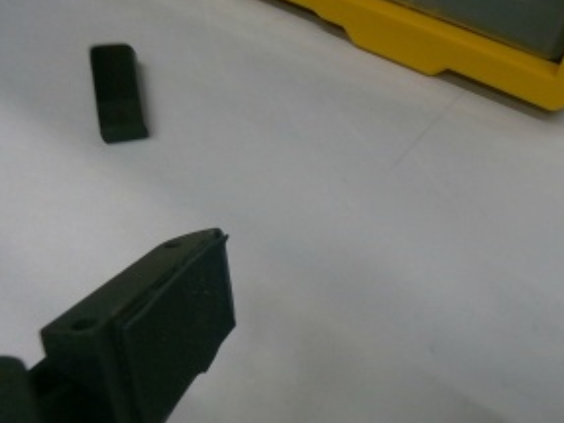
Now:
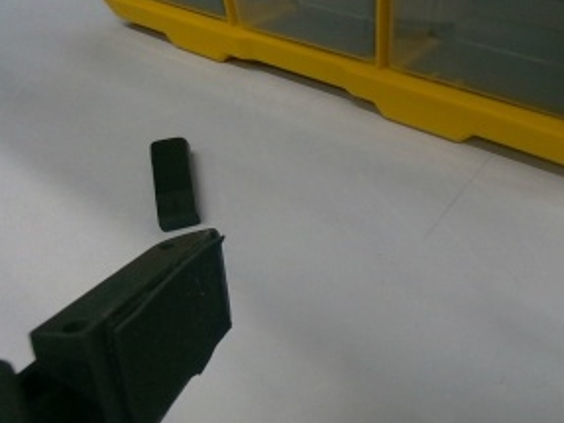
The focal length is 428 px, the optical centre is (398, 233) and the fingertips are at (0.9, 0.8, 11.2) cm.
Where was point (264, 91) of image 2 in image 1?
[224, 6]
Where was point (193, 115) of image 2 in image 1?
[141, 24]
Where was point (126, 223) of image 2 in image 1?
[64, 133]
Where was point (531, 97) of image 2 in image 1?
[508, 31]
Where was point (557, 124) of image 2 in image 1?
[532, 61]
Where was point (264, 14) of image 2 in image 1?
out of view
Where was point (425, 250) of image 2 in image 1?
[392, 180]
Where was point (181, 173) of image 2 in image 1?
[126, 82]
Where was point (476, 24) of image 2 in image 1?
out of view
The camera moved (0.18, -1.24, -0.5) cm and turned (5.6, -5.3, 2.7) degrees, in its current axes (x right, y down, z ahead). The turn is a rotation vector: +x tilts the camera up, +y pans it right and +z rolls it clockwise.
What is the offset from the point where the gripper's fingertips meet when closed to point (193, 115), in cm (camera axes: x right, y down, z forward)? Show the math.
Match in image 1: (141, 24)
Lens distortion: small
Corrected for the turn = (141, 24) rotated by (-5.6, 5.3, -2.7) degrees = (193, 92)
Disparity in y = 92 - 115 = -23 px
Pixels from centre = 92 - 233 = -141 px
Depth = (focal length * move down - pixels from centre * move ahead) / disparity = (428 * (-1.24) - (-141) * (-0.5)) / (-23) = (-530.72 - 70.5) / (-23) = -601.22 / (-23) = 26.1 cm
Right of the camera ≈ -12.7 cm
Down from the camera ≈ -7.3 cm
From the fingertips = (right, down, depth) - fingertips = (-12.7, -7.3, 26.1) - (0.9, 0.8, 11.2) = (-13.6, -8.1, 14.9) cm
If I closed now, would that point be between the fingertips? no
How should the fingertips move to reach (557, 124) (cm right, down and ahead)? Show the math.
Match in image 1: (532, 61)
Lens distortion: small
Corrected for the turn = (532, 61) rotated by (-5.6, 5.3, -2.7) degrees = (564, 96)
Disparity in y = 96 - 124 = -28 px
Pixels from centre = 96 - 233 = -137 px
Depth = (focal length * move down - pixels from centre * move ahead) / disparity = (428 * (-1.24) - (-137) * (-0.5)) / (-28) = (-530.72 - 68.5) / (-28) = -599.22 / (-28) = 21.4 cm
Right of the camera = (x - centre x) * depth / focal length = (557 - 398) * 21.4 / 428 = 8.0 cm
Down from the camera = (y - centre y) * depth / focal length = (124 - 233) * 21.4 / 428 = -5.5 cm
From the fingertips = (right, down, depth) - fingertips = (8.0, -5.5, 21.4) - (0.9, 0.8, 11.2) = (7.1, -6.3, 10.2) cm
If I closed now, would that point be between the fingertips? no
